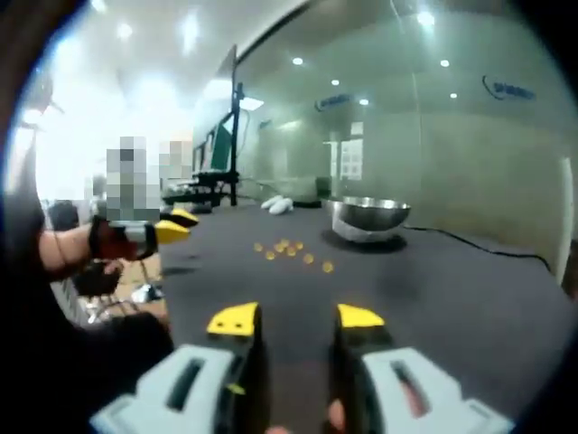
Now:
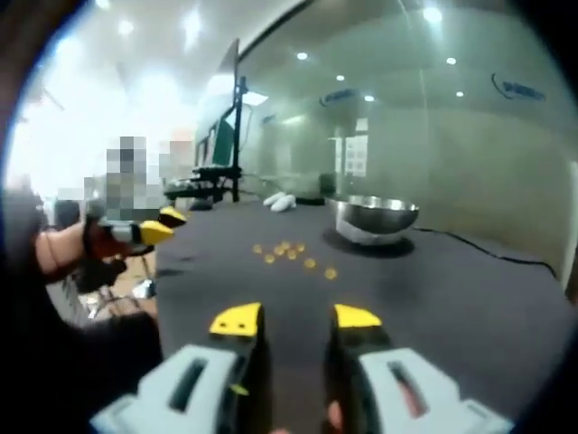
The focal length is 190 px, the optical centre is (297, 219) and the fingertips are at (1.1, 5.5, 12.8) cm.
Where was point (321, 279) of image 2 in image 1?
[320, 274]
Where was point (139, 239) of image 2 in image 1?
[154, 239]
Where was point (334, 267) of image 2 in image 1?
[331, 261]
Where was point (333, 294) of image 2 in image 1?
[336, 293]
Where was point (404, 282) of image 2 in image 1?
[402, 280]
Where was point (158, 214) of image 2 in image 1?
[167, 215]
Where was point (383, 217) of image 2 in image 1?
[376, 215]
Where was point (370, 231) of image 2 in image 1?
[364, 228]
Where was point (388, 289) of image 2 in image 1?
[387, 286]
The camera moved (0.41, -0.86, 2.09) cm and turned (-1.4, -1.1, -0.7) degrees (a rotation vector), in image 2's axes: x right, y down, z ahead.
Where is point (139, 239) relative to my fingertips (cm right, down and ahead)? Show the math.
Match in image 1: (154, 239)
Lens distortion: too large to triangulate
Estimated depth ≈ 18.5 cm
Right of the camera ≈ -20.8 cm
Down from the camera ≈ 2.6 cm
From the fingertips = (right, down, depth) − fingertips = (-20.8, 2.6, 18.5) − (1.1, 5.5, 12.8) = (-21.9, -2.9, 5.7) cm
Between the fingers? no
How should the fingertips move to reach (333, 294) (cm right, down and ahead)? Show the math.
Match in image 1: (336, 293)
Lens distortion: small
Corrected for the turn = (336, 293) rotated by (1.4, 1.1, 0.7) degrees = (339, 288)
Parallax in x = 339 − 333 = 6 px, too small to triangulate
Estimated depth ≈ 21.5 cm
Right of the camera ≈ 4.4 cm
Down from the camera ≈ 9.1 cm
From the fingertips = (right, down, depth) − fingertips = (4.4, 9.1, 21.5) − (1.1, 5.5, 12.8) = (3.3, 3.6, 8.7) cm
Between the fingers? no
